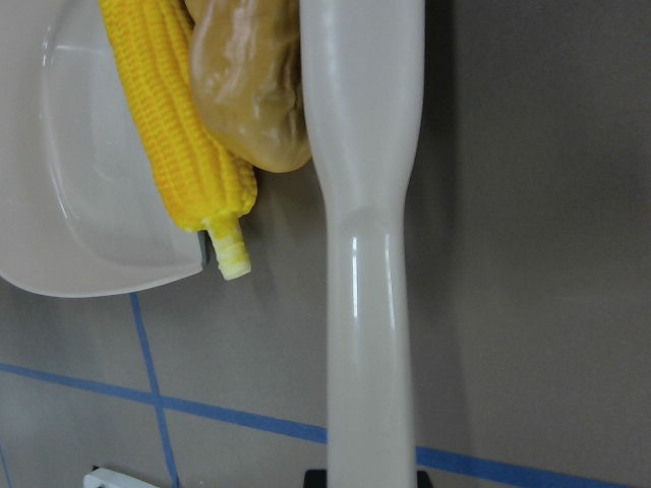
Camera distance of pixel <58, 189>?
Approx. 36.3cm
depth of pixel <632, 376>
Approx. 17.1cm
Please report the distance between the lens and pixel <400, 266>.
Approx. 13.3cm
